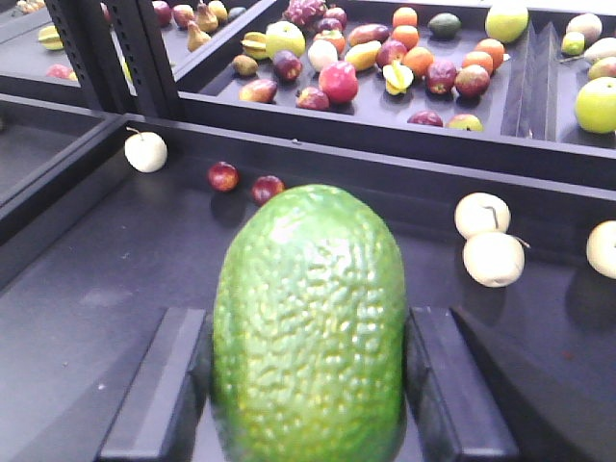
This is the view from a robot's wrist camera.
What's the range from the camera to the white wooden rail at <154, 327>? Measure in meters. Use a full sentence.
There isn't a white wooden rail in this view.
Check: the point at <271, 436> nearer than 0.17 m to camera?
yes
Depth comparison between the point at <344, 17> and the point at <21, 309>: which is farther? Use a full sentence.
Comparing how far the point at <344, 17> and the point at <21, 309> are from the camera, the farther is the point at <344, 17>.
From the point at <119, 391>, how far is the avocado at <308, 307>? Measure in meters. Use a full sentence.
The vector from the point at <119, 391> to the avocado at <308, 307> has a length of 0.045 m.
